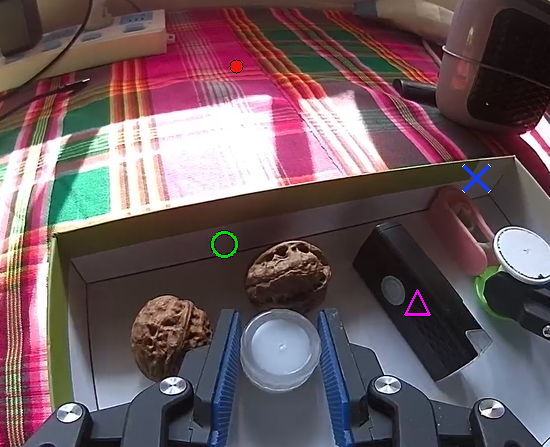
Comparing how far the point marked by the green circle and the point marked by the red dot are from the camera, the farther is the point marked by the red dot.
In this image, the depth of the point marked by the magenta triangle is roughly 121 millimetres.
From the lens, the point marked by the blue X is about 173 millimetres away.
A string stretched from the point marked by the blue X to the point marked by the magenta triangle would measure 98 millimetres.
